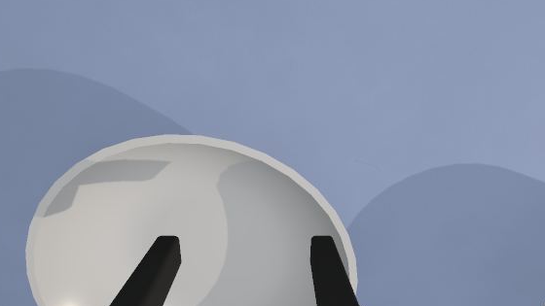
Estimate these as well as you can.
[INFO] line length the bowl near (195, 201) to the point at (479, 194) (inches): 5
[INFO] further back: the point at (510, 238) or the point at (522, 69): point at (510, 238)
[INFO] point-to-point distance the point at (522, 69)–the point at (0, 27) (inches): 8
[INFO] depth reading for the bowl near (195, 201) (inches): 6
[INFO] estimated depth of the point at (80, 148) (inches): 6
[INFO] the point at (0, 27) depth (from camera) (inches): 5
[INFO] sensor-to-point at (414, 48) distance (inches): 5
